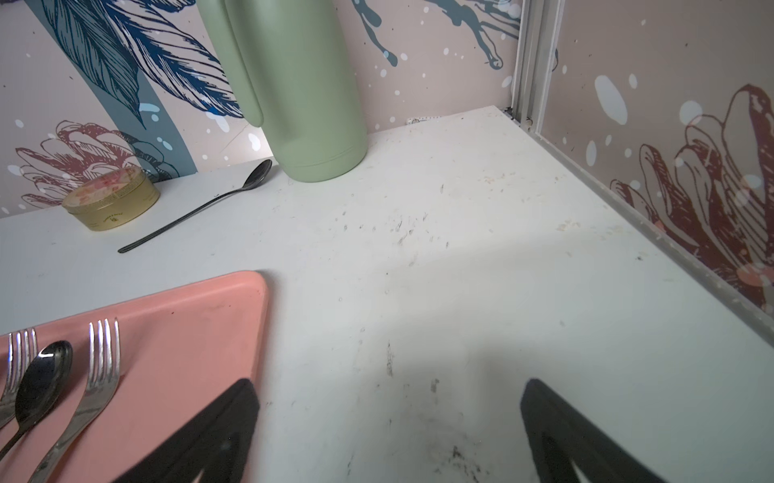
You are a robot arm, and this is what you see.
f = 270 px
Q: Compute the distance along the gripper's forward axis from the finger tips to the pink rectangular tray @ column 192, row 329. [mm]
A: 111 mm
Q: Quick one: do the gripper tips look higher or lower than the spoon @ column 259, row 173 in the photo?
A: lower
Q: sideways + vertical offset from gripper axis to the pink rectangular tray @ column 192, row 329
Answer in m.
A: 0.169 m to the left, then 0.081 m down
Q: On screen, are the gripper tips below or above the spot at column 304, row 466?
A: above
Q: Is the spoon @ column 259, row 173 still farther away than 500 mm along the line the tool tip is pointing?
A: no
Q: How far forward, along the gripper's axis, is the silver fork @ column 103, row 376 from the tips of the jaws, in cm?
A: 8.1 cm
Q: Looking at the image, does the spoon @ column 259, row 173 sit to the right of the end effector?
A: no
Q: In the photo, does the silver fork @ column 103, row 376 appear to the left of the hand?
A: yes
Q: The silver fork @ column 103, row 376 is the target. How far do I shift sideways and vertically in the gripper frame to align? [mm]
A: 225 mm to the left, then 98 mm down
